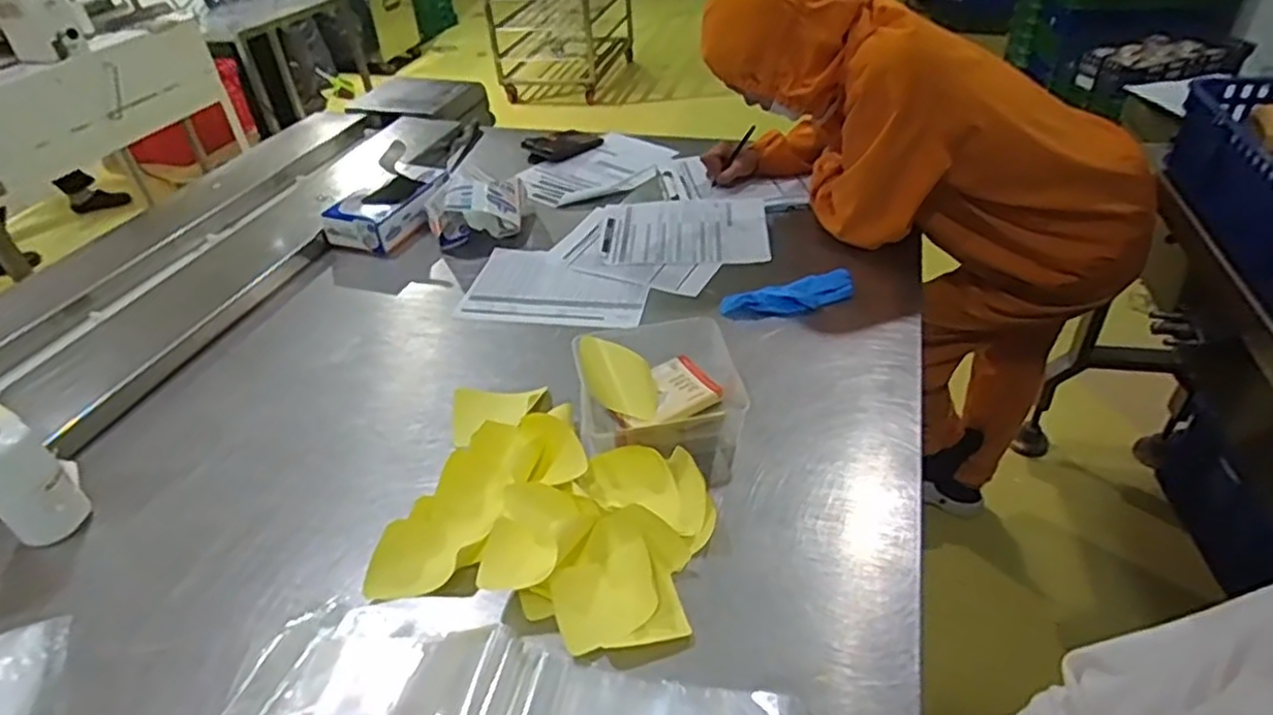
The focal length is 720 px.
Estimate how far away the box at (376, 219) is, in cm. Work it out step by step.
Endpoints: (321, 224), (448, 176)
Physical size ≈ 25.4 cm
Size in pixels = √((448 − 321)² + (224 − 176)²) = 136 px
Depth = focal length × physical size ÷ size in pixels = 720 × 25.4 ÷ 136 = 134.5 cm
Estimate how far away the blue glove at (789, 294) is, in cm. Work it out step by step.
Endpoints: (722, 315), (853, 283)
Physical size ≈ 20.3 cm
Size in pixels = √((853 − 722)² + (315 − 283)²) = 135 px
Depth = focal length × physical size ÷ size in pixels = 720 × 20.3 ÷ 135 = 108.3 cm
